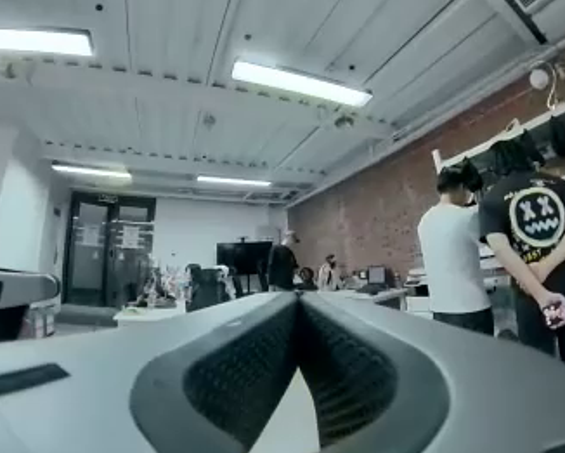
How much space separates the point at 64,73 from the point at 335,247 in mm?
4454

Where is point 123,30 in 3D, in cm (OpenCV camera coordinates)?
(-131.7, -147.7, 153.9)

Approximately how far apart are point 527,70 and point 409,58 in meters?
1.163

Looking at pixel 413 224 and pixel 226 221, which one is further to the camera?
pixel 226 221

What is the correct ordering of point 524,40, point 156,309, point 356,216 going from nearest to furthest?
point 524,40, point 156,309, point 356,216

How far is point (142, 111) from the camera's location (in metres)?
2.725

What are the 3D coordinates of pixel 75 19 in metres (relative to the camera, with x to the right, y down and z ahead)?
(-1.682, -1.484, 1.337)

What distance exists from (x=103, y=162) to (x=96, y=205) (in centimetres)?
129.3

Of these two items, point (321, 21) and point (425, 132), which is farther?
point (425, 132)

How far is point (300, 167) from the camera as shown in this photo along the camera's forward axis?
15.357 feet

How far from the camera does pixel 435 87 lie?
2.369 m

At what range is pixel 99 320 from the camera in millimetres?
4222

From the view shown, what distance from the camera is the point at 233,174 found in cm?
437.4

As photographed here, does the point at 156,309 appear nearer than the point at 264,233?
Yes

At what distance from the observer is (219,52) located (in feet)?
6.226

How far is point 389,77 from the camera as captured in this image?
2246 millimetres

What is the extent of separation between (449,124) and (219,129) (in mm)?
2865

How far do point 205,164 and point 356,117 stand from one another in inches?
102.83

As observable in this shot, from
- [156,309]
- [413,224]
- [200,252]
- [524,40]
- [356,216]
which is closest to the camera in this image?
[524,40]

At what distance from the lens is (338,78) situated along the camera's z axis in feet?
7.531

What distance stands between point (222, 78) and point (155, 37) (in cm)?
76.3

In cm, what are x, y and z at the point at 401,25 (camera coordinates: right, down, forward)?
(96.8, -158.9, 157.9)

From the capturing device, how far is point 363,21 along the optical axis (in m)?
1.573
